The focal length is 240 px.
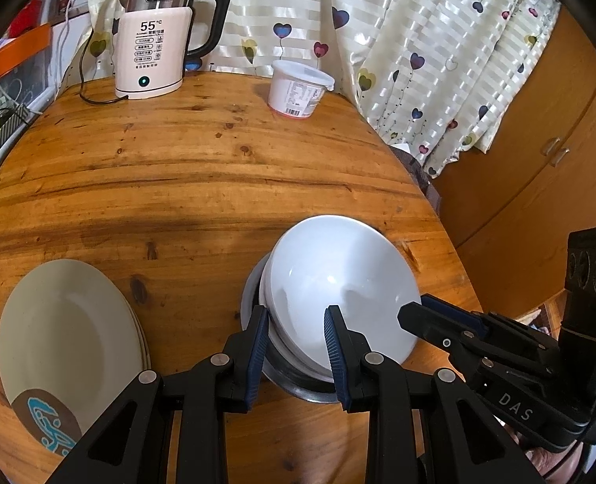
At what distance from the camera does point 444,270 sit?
1.022ft

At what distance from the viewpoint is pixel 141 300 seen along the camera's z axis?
0.534ft

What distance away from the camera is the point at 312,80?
33.9cm

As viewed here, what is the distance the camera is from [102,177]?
20.8cm

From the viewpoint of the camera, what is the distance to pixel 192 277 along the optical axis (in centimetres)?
19.1

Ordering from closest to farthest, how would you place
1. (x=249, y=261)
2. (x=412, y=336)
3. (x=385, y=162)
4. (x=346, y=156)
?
1. (x=412, y=336)
2. (x=249, y=261)
3. (x=346, y=156)
4. (x=385, y=162)

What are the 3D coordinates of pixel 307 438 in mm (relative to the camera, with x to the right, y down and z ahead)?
(8, 154, 144)

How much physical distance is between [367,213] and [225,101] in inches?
12.60

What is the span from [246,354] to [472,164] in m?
1.092

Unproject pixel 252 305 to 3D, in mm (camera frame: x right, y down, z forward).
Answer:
(-30, 42, 154)

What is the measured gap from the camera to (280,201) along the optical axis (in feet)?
0.895

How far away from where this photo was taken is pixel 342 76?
1.801 ft

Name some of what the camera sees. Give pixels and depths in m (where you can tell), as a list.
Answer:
- round wooden table [177, 176]: 0.244 m
- wooden cabinet [533, 164]
- electric kettle [154, 50]
- heart-patterned curtain [434, 66]: 0.581 m
- metal bowl [252, 298]
- white plastic tub [300, 89]: 0.353 m

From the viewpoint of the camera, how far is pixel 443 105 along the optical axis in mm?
680

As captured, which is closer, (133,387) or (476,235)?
(133,387)

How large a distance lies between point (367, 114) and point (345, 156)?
0.441m

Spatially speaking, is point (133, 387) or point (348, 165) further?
point (348, 165)

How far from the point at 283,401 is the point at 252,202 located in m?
0.198
